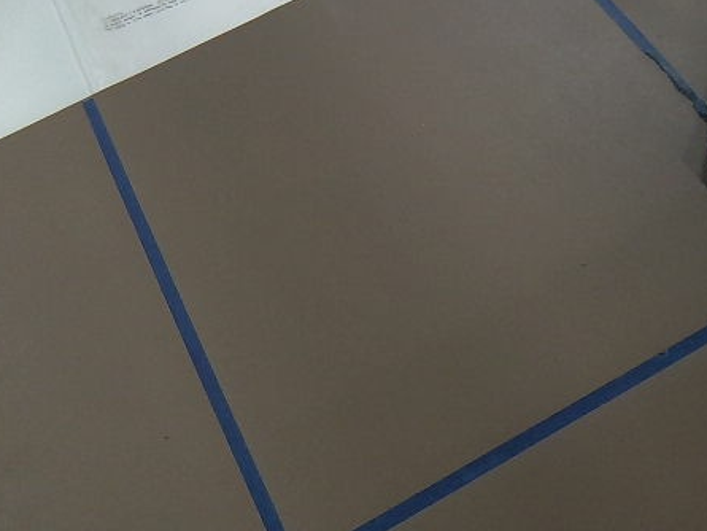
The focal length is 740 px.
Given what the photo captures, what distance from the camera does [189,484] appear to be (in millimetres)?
476

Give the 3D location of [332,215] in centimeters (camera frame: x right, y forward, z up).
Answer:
(-1.5, 53.8, 3.6)

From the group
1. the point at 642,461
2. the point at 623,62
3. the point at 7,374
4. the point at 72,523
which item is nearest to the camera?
the point at 642,461

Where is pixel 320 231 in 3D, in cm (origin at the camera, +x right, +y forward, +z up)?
(-2.4, 53.4, 2.5)

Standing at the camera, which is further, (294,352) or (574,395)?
(294,352)

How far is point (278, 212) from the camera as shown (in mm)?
545

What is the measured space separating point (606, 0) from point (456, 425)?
14.20 inches

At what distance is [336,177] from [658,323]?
0.812ft

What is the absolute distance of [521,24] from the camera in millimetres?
583

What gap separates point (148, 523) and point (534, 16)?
467 mm

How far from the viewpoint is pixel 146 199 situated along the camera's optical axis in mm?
563

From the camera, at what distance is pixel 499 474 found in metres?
0.453

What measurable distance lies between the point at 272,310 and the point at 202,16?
1.292 feet

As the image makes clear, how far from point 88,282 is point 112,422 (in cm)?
10.6

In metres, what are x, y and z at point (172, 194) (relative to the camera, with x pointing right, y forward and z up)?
(-0.136, 0.562, 0.053)

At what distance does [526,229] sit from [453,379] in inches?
4.69

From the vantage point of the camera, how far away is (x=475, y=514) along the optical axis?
1.463 feet

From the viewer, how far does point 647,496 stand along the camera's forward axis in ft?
1.432

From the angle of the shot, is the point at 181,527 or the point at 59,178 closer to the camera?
the point at 181,527

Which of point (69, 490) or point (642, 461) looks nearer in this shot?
point (642, 461)

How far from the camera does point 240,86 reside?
0.594 metres

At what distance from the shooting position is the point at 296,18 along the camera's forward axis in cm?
61.5

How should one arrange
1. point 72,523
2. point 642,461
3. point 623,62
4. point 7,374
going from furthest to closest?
point 623,62, point 7,374, point 72,523, point 642,461
